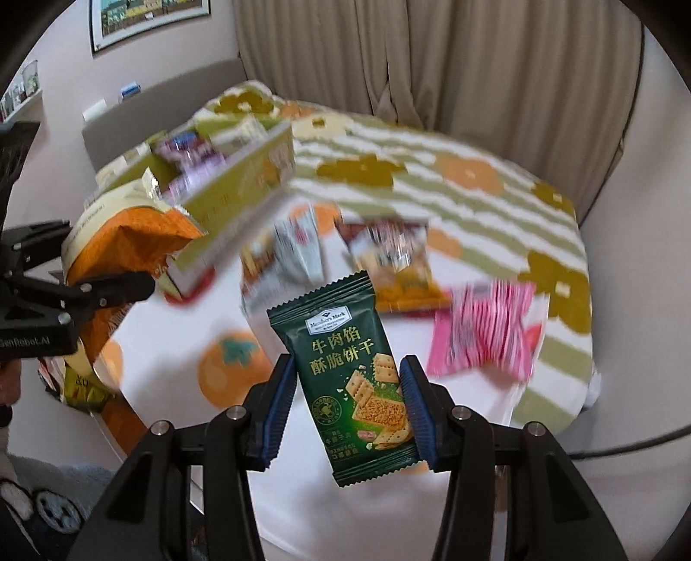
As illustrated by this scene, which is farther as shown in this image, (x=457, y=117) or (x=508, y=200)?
(x=457, y=117)

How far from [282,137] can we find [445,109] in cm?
106.5

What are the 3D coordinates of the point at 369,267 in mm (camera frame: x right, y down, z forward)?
(22, -29, 268)

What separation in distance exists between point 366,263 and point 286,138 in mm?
237

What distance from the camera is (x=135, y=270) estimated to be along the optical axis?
0.365 ft

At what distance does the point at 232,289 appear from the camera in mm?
305

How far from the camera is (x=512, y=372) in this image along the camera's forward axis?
0.691 ft

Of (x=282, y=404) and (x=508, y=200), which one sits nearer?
(x=282, y=404)

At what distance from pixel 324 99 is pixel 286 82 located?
0.267m

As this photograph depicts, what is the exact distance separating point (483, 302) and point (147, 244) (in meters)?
0.272

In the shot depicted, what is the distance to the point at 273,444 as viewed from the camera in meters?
0.071

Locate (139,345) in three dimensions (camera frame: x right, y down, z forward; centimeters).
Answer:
(-25.8, 6.1, 25.1)

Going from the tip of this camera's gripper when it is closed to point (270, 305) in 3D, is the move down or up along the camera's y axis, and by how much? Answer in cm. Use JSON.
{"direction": "up", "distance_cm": 2.8}

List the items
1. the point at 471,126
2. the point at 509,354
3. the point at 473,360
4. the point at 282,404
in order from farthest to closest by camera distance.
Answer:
the point at 471,126 > the point at 473,360 > the point at 509,354 > the point at 282,404

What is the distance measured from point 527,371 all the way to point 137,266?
31.3 cm

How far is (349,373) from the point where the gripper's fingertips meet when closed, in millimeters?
22

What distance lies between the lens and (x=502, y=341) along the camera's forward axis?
0.217 metres

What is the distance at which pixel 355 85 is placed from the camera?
1063 millimetres

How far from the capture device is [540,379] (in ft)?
1.344

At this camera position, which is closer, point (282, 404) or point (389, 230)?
point (282, 404)

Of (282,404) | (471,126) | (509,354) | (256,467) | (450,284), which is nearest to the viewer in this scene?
(256,467)

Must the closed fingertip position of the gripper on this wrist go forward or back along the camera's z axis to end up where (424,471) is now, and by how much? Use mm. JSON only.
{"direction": "forward", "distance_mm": 64}

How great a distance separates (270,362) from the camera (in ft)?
0.829

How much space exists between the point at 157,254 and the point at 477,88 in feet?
4.191

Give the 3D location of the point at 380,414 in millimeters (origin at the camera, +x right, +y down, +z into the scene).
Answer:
(13, 49, 102)

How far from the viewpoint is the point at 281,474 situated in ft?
0.630

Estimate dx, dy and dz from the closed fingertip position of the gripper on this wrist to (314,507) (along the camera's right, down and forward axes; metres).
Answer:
(-0.030, 0.146, 0.046)
